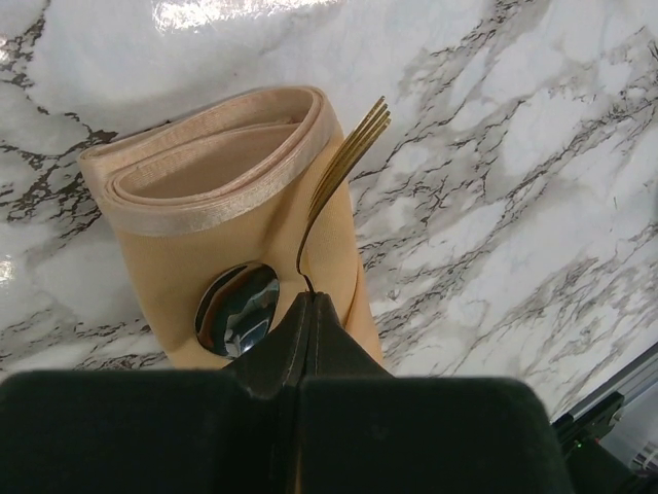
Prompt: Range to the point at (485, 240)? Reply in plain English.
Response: The point at (485, 240) appears at a camera distance of 0.234 metres.

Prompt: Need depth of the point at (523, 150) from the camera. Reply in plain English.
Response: The point at (523, 150) lies at roughly 0.218 metres from the camera.

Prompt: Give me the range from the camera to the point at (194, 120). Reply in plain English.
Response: The point at (194, 120) lies at roughly 0.123 metres from the camera.

